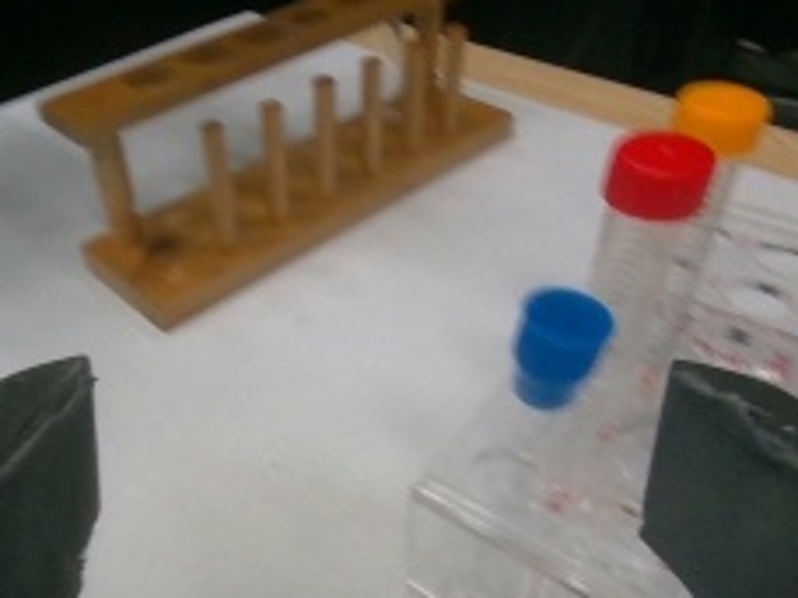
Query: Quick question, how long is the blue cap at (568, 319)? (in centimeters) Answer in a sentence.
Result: That's around 2.1 centimetres.
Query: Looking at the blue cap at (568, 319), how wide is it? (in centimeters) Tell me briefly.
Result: Something like 1.4 centimetres.
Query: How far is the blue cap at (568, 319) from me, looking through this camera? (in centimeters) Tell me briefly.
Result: Roughly 13.6 centimetres from the viewpoint.
